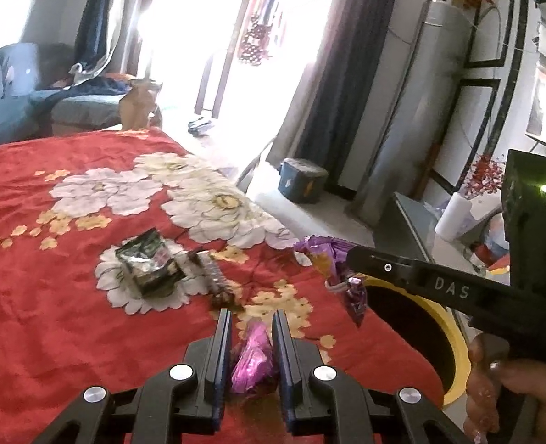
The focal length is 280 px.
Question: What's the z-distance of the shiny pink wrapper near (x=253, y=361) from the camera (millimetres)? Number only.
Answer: 88

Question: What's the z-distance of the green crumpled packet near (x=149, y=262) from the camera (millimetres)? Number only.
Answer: 237

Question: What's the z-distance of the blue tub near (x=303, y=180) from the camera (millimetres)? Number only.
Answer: 1899

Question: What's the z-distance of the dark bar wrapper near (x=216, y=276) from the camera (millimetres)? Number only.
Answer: 250

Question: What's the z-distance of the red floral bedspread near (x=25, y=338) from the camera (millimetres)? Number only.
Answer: 136

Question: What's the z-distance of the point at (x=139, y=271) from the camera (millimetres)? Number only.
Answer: 226

